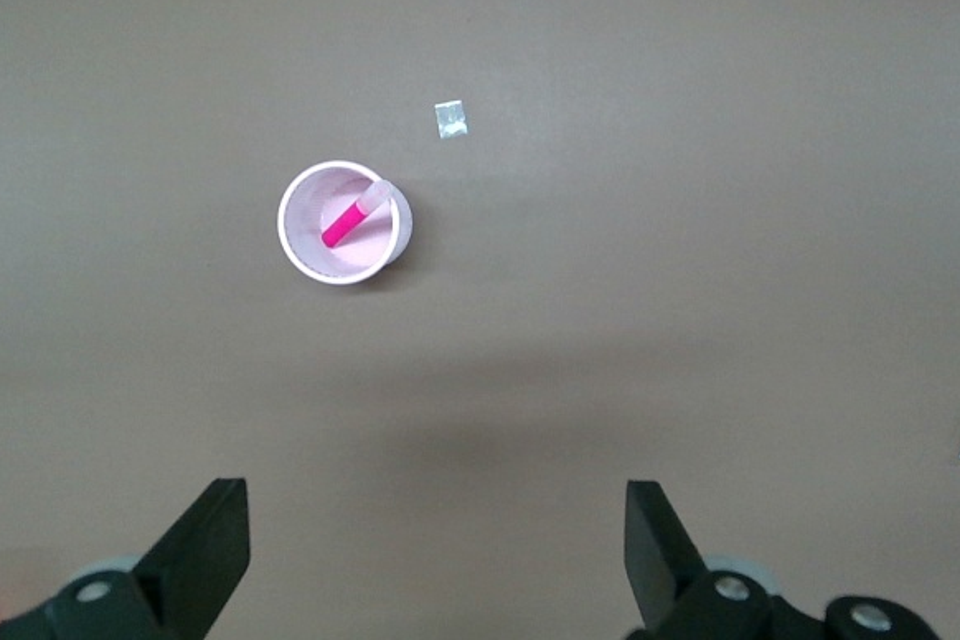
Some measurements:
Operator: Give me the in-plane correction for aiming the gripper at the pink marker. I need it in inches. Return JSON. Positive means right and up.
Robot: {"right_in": -2.8, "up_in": 3.0}
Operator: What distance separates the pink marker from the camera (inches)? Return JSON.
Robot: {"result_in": 20.1}
